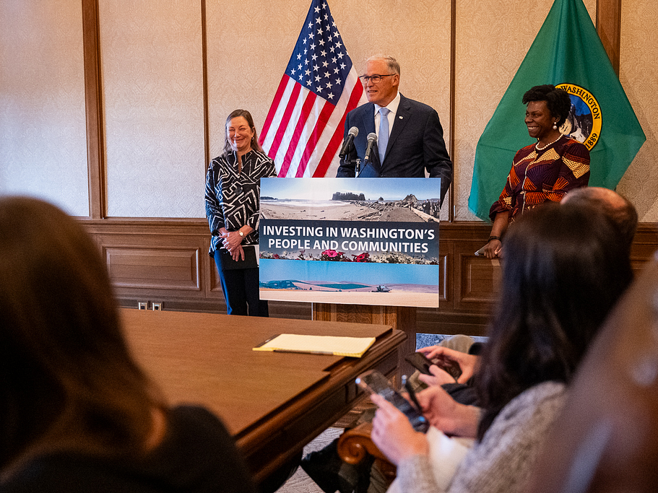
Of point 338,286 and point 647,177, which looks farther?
point 647,177

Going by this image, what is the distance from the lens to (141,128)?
561 cm

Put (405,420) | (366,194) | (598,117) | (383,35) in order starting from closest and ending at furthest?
(405,420) → (366,194) → (598,117) → (383,35)

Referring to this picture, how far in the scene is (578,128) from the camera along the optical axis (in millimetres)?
4193

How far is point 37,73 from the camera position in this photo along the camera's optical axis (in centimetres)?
585

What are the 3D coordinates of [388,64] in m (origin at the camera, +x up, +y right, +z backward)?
(1.00, 0.32, -3.51)

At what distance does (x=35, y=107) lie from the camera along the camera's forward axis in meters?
5.92

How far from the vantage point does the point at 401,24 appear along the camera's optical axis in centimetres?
486

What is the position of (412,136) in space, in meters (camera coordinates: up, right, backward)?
(0.60, 0.46, -3.51)

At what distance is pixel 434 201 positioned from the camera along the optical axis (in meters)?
2.94

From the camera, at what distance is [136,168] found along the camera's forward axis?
18.5 ft

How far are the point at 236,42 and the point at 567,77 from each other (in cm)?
262

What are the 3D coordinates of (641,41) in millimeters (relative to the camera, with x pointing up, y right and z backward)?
(1407, 2141, -4383)

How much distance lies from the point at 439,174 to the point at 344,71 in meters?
1.54

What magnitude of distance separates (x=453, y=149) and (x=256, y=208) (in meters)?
1.81

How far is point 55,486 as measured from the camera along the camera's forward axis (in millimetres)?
631

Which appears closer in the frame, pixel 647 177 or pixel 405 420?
pixel 405 420

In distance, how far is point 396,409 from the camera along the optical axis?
1179mm

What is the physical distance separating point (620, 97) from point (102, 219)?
14.0 feet

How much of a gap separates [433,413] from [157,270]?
4.68 metres

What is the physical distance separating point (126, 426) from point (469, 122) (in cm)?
446

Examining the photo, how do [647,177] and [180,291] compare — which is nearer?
[647,177]

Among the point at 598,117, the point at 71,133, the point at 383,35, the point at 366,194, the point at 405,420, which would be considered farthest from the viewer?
the point at 71,133
